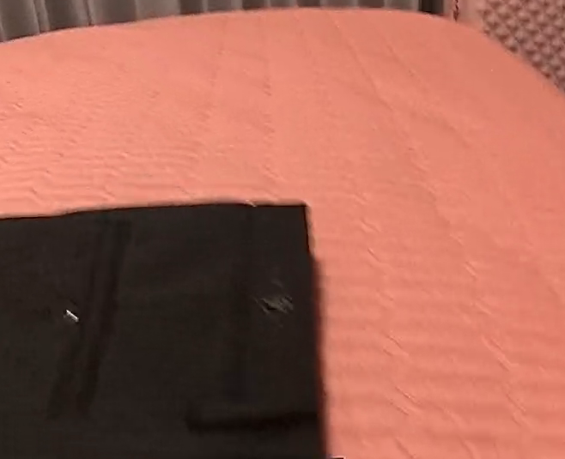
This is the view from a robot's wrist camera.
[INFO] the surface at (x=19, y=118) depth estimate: 532 millimetres
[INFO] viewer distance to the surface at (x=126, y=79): 611 millimetres
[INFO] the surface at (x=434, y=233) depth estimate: 344 millimetres
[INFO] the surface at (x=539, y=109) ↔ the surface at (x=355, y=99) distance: 232 millimetres
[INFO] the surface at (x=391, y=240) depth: 336 millimetres
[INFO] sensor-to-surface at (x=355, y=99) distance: 541 millimetres
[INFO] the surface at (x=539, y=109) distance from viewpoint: 572 millimetres
